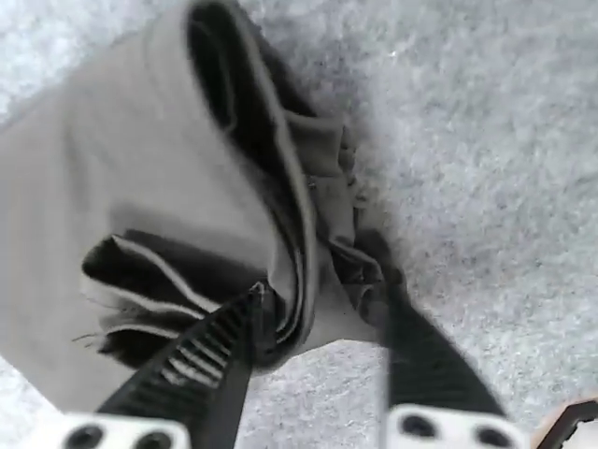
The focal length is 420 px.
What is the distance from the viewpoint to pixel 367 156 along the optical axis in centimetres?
15.0

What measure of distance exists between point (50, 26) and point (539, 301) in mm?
209

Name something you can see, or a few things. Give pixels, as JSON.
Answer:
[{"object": "dark grey shirt", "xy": [141, 187]}]

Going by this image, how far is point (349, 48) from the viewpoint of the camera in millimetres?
132

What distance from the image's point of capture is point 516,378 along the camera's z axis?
0.204 m

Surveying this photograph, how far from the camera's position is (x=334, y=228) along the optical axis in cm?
14.6

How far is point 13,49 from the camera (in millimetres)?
135

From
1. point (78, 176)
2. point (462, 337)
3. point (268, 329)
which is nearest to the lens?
point (268, 329)

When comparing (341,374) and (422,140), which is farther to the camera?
(341,374)

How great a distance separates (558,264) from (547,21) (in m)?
0.094

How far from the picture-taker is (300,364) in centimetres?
20.3

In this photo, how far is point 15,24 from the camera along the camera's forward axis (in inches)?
5.18

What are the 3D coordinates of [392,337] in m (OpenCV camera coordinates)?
(0.025, 0.027, 0.101)

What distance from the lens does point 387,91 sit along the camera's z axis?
0.453 feet

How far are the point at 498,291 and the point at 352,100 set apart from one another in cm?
10.3

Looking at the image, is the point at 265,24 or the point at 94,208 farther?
the point at 94,208

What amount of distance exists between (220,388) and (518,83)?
0.126 meters

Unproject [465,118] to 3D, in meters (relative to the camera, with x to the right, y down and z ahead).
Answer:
(0.059, -0.034, 0.142)
